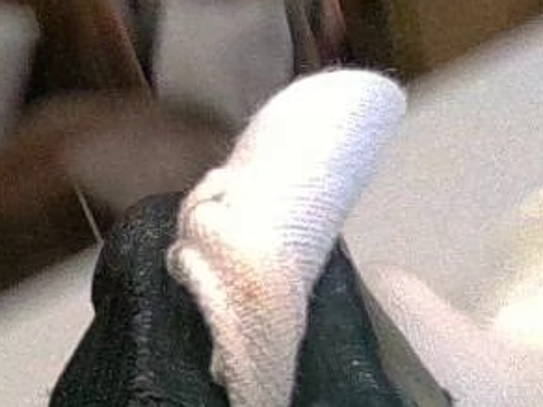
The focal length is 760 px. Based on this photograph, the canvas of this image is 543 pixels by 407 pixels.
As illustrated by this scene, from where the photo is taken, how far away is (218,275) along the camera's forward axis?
2.55 inches

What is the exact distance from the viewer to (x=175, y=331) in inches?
2.48

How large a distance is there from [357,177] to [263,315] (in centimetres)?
2.1

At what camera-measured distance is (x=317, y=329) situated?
0.215 ft

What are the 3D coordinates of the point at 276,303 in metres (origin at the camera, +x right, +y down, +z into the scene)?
(0.000, 0.008, 0.064)

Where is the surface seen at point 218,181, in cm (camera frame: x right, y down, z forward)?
(-0.5, -0.2, 7.4)

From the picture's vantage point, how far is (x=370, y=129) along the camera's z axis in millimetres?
83

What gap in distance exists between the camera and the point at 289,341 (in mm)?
64

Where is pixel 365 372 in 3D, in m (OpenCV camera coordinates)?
(0.007, 0.013, 0.062)

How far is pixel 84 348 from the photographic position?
0.07 meters

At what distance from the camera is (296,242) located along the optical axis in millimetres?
68

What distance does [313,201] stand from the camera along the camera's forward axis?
7.2cm

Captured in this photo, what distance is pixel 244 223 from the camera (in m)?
0.07
